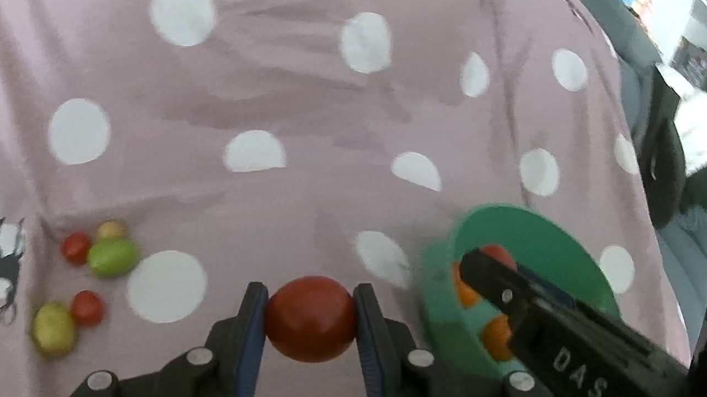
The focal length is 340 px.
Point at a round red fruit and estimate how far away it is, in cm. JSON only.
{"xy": [311, 318], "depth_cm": 10.3}
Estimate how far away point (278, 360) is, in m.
0.228
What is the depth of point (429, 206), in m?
0.365
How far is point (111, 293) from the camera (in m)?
0.237
